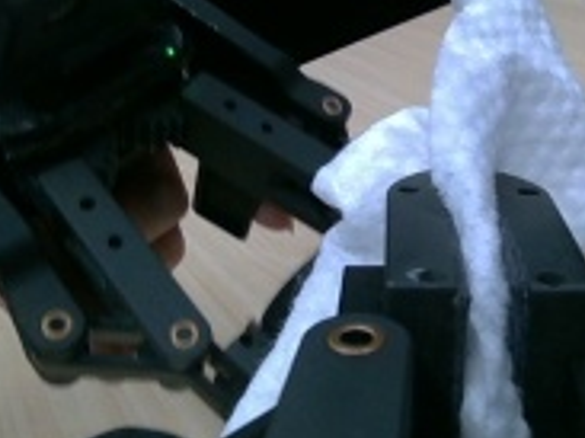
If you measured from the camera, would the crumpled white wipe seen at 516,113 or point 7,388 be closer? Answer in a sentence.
The crumpled white wipe seen at 516,113 sits closer.
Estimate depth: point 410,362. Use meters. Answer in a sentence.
Its depth is about 0.066 m.
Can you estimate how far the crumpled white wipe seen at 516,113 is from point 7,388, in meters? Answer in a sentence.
They're about 0.289 m apart.
